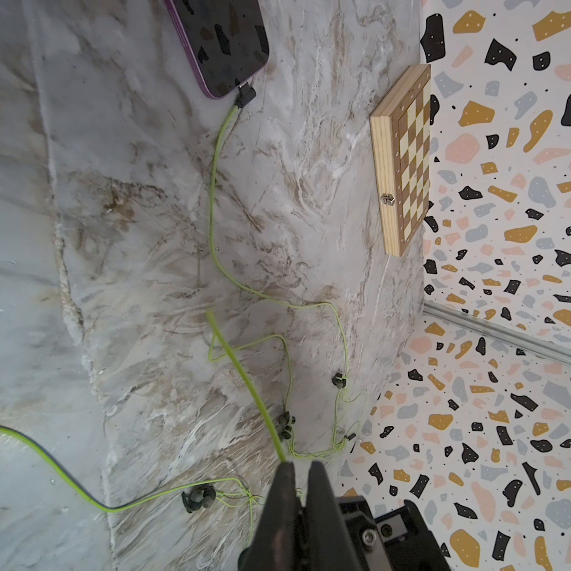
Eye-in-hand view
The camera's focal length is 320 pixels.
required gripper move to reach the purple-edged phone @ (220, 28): left 5.7 centimetres, then up 14.2 centimetres, then forward 20.8 centimetres
